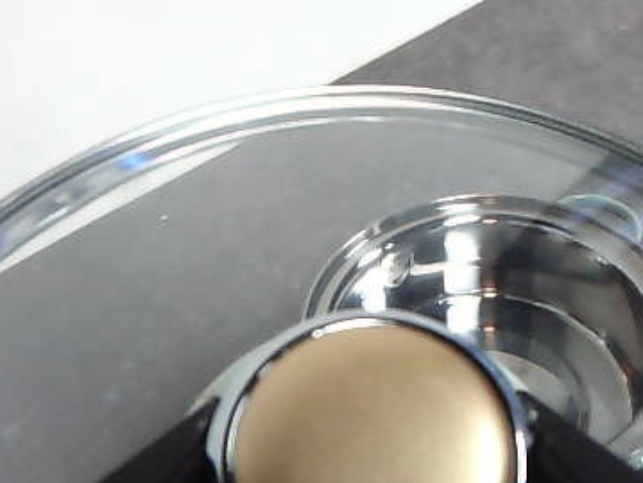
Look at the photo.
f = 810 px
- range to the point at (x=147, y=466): 10.4 cm
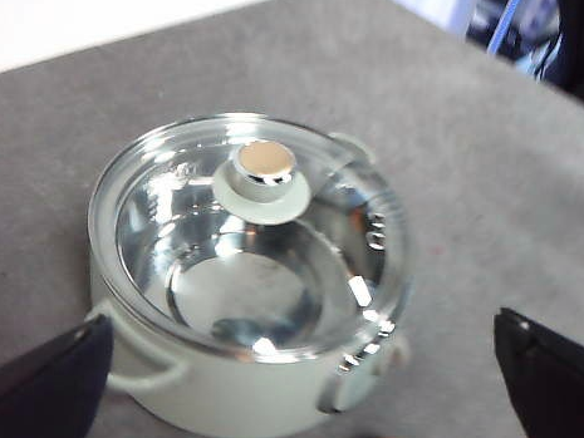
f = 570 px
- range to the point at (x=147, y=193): 45.8 cm
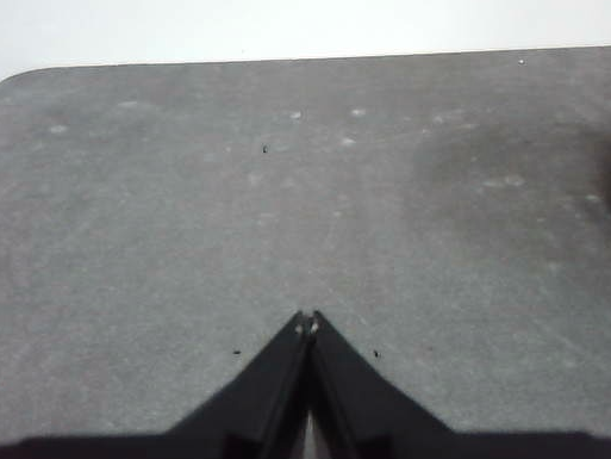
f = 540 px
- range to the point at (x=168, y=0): 67.9 cm
